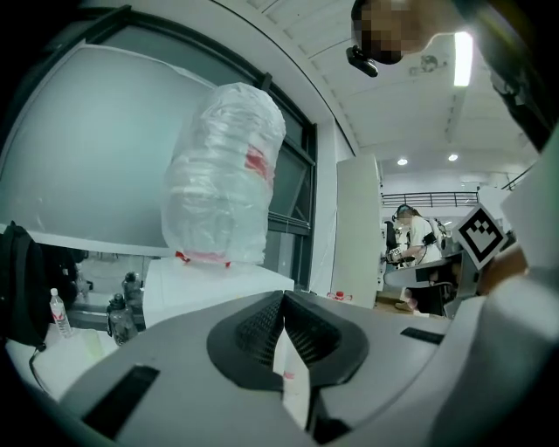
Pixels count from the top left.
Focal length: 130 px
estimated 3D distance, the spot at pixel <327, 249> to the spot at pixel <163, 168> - 149.9 centimetres
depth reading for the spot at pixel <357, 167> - 123.0 centimetres
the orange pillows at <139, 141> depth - no orange pillows visible
